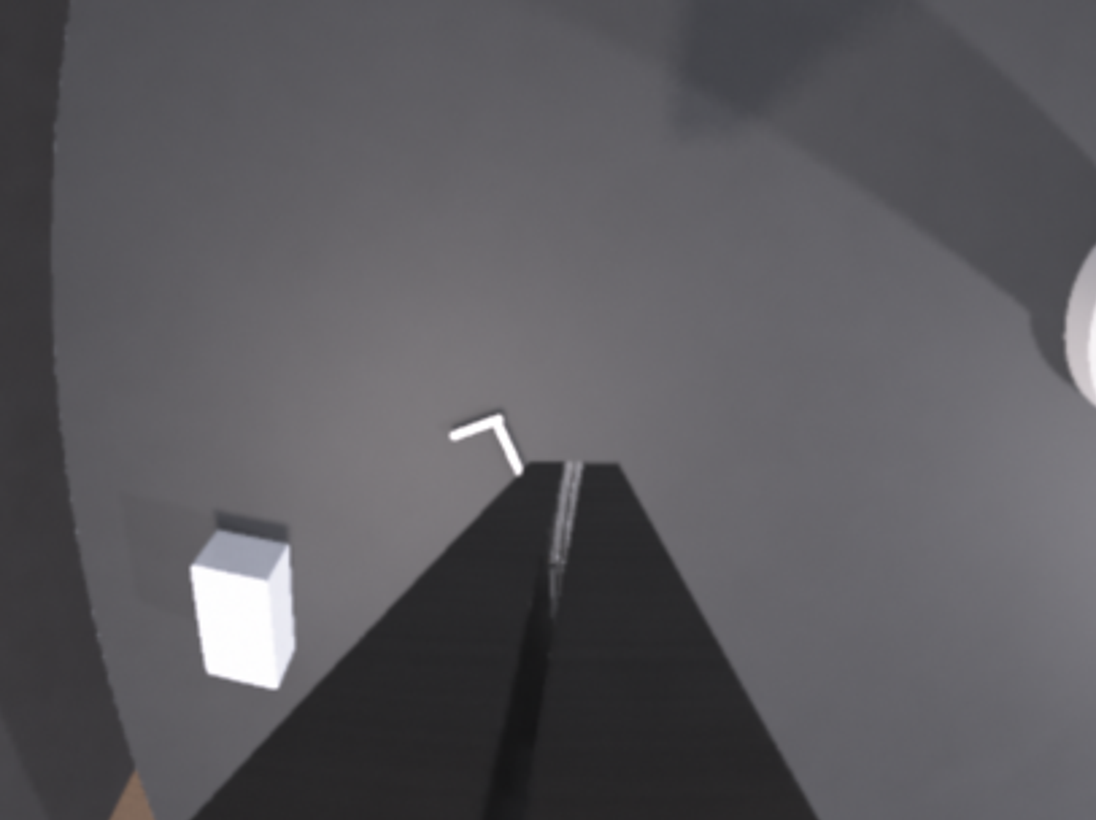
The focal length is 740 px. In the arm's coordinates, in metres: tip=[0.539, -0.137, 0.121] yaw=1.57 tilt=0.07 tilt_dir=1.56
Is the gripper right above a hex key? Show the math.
Hex key: at (500, 432)
Where the gripper would land: (573, 325)
Error right in the picture ≈ -0.027 m
Error up in the picture ≈ -0.038 m
Picture right, in the arm's axes = (cos(yaw), sin(yaw)) = (cos(1.57), sin(1.57)) = (0.001, 1.000)
Picture up, in the arm's axes = (-sin(yaw), cos(yaw)) = (-1.000, 0.001)
Move = error right * picture right + error up * picture up = -0.027 * (0.001, 1.000) + (-0.038) * (-1.000, 0.001) = (0.038, -0.027) m
Goal = tip + move = (0.539, -0.137) + (0.038, -0.027) = (0.577, -0.164) m
Distance to move = sqrt(0.038^2 + (-0.027)^2) = 0.047 m
Lined up (within 0.02 m)? 0.047 >= 0.02, so no
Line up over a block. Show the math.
Block: at (244, 608)
Where the gripper would land: (573, 325)
Error right in the picture ≈ -0.133 m
Error up in the picture ≈ -0.100 m
Picture right, in the arm's axes = (cos(yaw), sin(yaw)) = (cos(1.57), sin(1.57)) = (0.001, 1.000)
Picture up, in the arm's axes = (-sin(yaw), cos(yaw)) = (-1.000, 0.001)
Move = error right * picture right + error up * picture up = -0.133 * (0.001, 1.000) + (-0.100) * (-1.000, 0.001) = (0.100, -0.133) m
Goal = tip + move = (0.539, -0.137) + (0.100, -0.133) = (0.639, -0.270) m
Distance to move = sqrt(0.100^2 + (-0.133)^2) = 0.166 m
Lined up before moving (within 0.02 m)? 0.166 >= 0.02, so no
